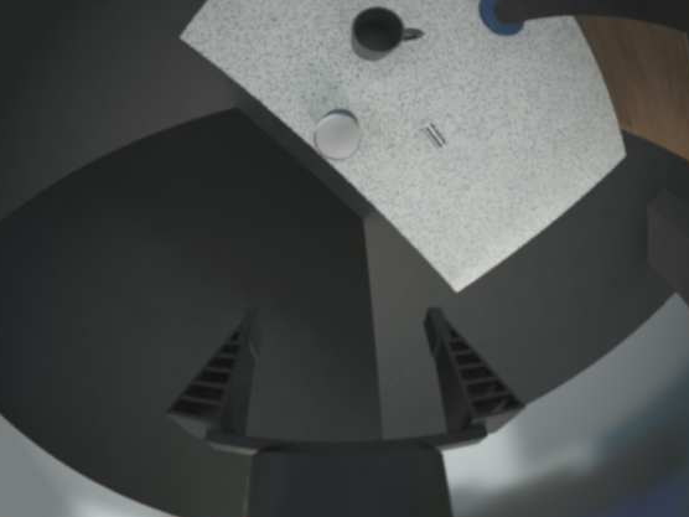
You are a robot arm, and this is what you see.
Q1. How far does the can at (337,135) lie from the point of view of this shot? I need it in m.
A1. 0.345 meters.

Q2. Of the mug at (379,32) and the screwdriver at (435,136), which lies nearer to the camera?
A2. The mug.

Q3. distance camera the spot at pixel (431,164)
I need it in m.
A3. 0.482 meters.

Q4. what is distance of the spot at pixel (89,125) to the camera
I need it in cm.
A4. 103.7 centimeters.

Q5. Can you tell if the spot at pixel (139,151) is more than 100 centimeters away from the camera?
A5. No.

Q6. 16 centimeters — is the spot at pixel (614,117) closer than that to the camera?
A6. No.

